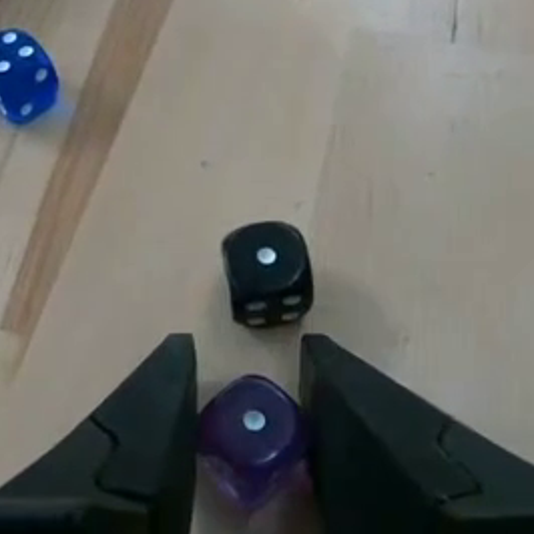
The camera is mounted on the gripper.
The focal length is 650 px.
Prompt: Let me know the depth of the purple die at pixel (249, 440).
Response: 0.093 m

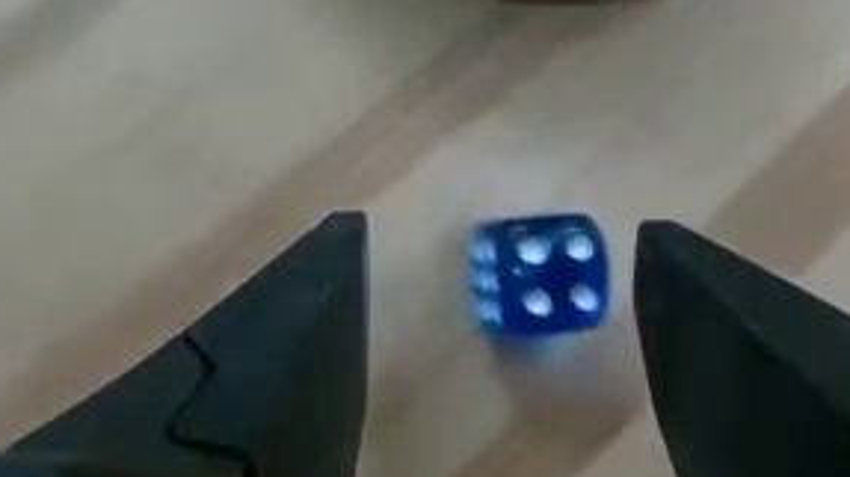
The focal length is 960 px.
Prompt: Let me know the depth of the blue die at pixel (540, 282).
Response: 0.113 m

